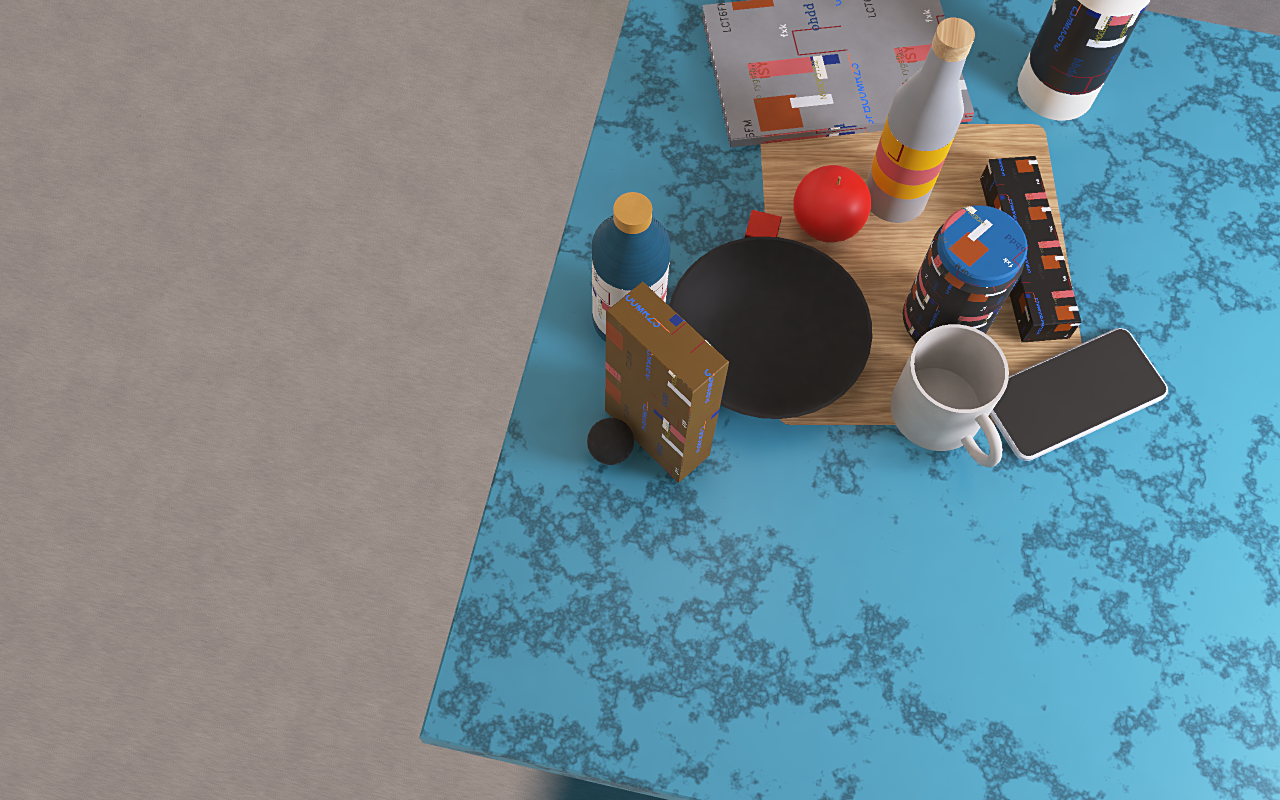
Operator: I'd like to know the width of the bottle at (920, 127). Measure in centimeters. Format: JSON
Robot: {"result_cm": 5.8}
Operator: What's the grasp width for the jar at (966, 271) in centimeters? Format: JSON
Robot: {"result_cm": 7.3}
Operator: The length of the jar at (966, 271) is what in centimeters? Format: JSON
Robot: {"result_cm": 10.7}
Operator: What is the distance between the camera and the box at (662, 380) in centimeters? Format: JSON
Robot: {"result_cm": 97.5}
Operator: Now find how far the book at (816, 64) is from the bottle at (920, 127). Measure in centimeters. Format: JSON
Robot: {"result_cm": 22.1}
